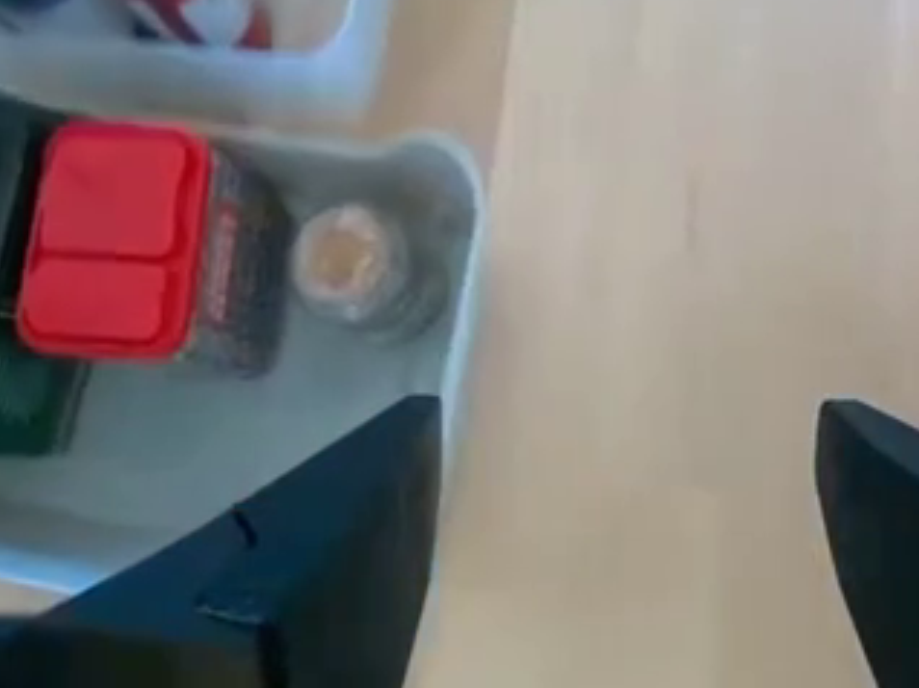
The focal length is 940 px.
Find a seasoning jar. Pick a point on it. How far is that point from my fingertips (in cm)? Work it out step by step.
Where the fingertips would meet: at (627, 439), depth ≈ 11.0 cm
Seasoning jar: at (368, 281), depth ≈ 27.5 cm
Ahead = object depth - fingertip depth = 27.5 - 11.0 = 16.5 cm
Right of the fingertips ≈ -6.1 cm
Down from the fingertips ≈ -1.7 cm
Total distance = sqrt(ahead^2 + right^2 + down^2) = sqrt(16.5^2 + (-6.1)^2 + (-1.7)^2) = 17.7 cm
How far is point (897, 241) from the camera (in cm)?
33.0
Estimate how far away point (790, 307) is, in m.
0.327
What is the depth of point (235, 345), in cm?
28.9
